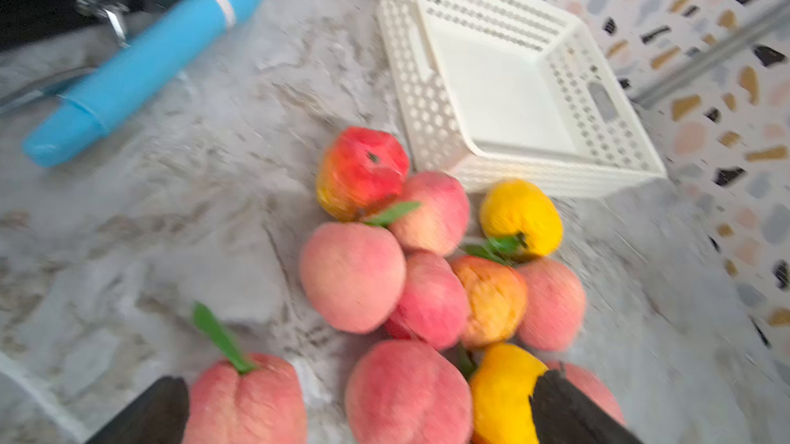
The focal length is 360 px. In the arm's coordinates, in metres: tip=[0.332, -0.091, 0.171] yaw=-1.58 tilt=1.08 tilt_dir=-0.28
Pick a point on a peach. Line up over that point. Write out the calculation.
Peach: at (406, 399)
Spot straight below the gripper: (259, 407)
Gap right in the image ≈ 0.079 m
Gap up in the image ≈ 0.005 m
Image right, in the arm's axes = (cos(yaw), sin(yaw)) = (cos(-1.58), sin(-1.58)) = (-0.009, -1.000)
Image up, in the arm's axes = (-sin(yaw), cos(yaw)) = (1.000, -0.009)
Move = gap right × image right + gap up × image up = 0.079 × (-0.009, -1.000) + 0.005 × (1.000, -0.009) = (0.004, -0.079) m
Target = tip + move = (0.332, -0.091) + (0.004, -0.079) = (0.336, -0.170) m
Distance to move = √(0.004² + (-0.079)²) = 0.079 m
Lined up before the move (within 0.02 m)? 0.079 ≥ 0.02, so no
